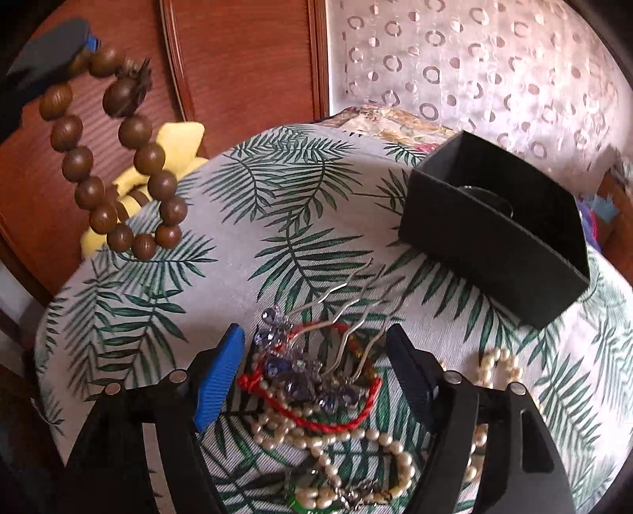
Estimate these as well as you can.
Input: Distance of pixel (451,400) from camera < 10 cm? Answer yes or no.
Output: Yes
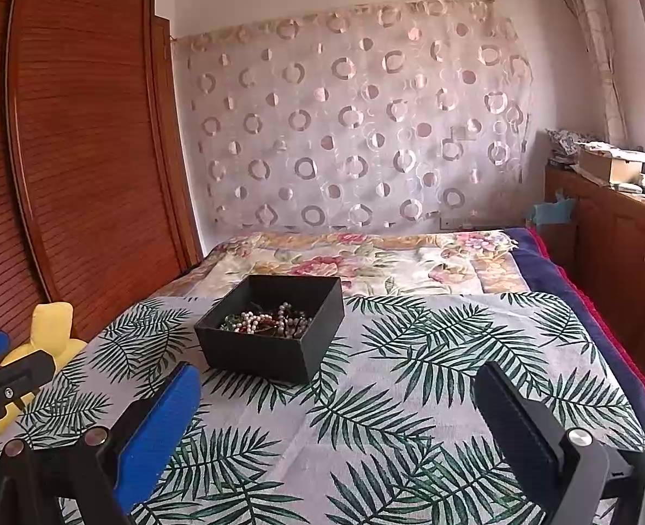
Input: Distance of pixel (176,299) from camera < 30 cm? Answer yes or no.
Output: No
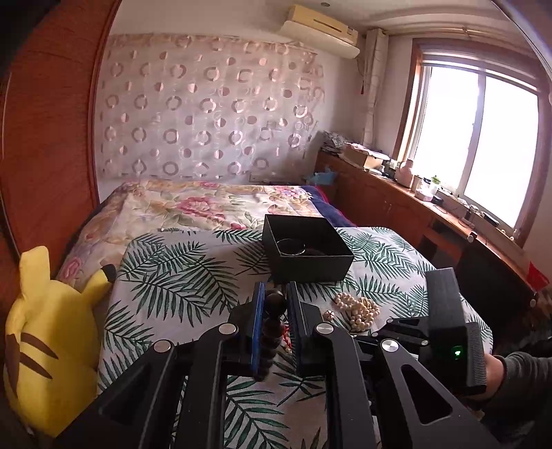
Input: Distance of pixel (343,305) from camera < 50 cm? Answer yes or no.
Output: Yes
